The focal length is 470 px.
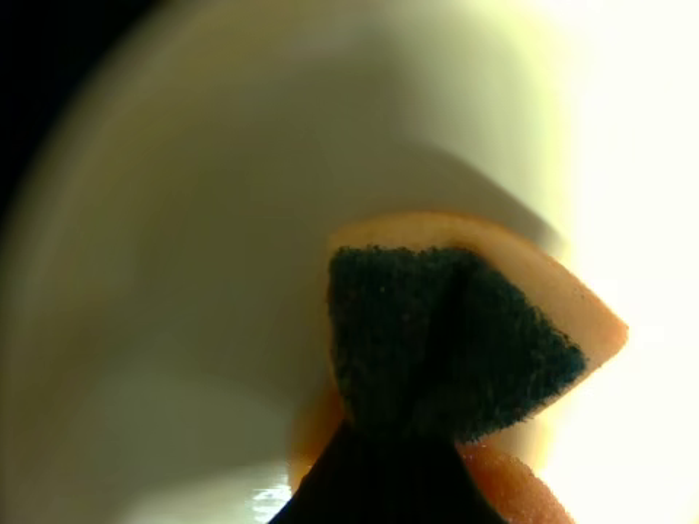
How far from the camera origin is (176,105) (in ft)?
0.273

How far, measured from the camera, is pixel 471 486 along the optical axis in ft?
0.201

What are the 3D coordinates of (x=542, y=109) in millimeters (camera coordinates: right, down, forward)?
(39, -31, 92)

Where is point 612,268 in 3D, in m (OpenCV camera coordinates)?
(0.059, 0.002, 0.102)

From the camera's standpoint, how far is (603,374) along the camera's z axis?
0.347 feet

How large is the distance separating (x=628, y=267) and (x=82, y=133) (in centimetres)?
11.0

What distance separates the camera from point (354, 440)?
7.7 centimetres

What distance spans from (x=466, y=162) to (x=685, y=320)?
0.068 m

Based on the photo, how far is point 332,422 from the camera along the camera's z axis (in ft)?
0.319

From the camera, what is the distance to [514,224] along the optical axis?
0.096 meters

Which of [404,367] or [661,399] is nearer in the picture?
[404,367]

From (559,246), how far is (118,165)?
3.38 inches

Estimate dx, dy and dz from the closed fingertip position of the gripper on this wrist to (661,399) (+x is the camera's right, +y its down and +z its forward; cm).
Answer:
(7.0, 0.0, 1.5)

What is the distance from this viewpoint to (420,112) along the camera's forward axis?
9.3cm

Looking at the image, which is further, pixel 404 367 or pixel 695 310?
pixel 695 310

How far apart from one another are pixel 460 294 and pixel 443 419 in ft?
0.078

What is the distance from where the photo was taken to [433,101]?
9.3cm

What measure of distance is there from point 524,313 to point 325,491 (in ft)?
0.174

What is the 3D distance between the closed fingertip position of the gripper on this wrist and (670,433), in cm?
7.7

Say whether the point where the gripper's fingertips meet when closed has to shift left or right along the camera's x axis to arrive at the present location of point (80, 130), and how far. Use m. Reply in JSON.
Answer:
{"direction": "left", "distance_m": 0.048}

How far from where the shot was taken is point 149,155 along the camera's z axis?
0.082 metres

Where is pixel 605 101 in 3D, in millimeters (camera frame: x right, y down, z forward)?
(53, -33, 93)
